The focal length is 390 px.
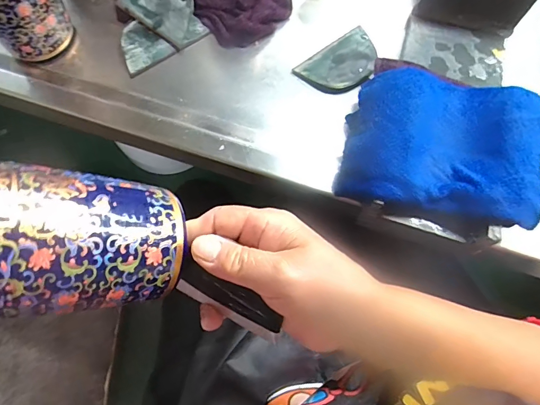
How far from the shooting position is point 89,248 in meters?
0.198

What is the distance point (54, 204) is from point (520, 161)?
0.344m

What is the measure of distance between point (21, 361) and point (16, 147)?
0.619m

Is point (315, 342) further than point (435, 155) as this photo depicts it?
No

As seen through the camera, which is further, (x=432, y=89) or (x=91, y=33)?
(x=91, y=33)

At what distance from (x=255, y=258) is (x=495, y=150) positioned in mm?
240

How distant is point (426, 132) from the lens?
35.2 centimetres

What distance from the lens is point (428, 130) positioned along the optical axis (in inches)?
13.87

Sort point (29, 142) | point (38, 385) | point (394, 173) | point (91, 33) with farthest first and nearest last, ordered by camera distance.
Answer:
point (29, 142) → point (38, 385) → point (91, 33) → point (394, 173)

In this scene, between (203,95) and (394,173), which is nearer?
(394,173)

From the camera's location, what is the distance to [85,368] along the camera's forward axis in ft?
2.778

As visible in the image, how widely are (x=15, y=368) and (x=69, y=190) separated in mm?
891

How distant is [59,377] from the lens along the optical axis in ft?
2.756

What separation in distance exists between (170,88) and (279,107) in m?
0.177

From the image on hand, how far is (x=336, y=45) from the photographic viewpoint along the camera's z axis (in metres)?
0.422

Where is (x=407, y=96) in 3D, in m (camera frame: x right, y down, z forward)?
(0.116, -0.091, 0.348)

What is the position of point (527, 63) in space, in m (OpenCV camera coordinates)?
(0.299, -0.163, 0.490)

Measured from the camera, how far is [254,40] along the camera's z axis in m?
0.414

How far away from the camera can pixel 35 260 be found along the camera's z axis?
18.1cm

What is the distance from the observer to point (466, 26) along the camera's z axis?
43.3 centimetres

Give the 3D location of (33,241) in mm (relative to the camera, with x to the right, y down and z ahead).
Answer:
(-114, 19, 180)

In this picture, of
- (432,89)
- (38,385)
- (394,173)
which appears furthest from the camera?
(38,385)

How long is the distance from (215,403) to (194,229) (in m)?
0.132
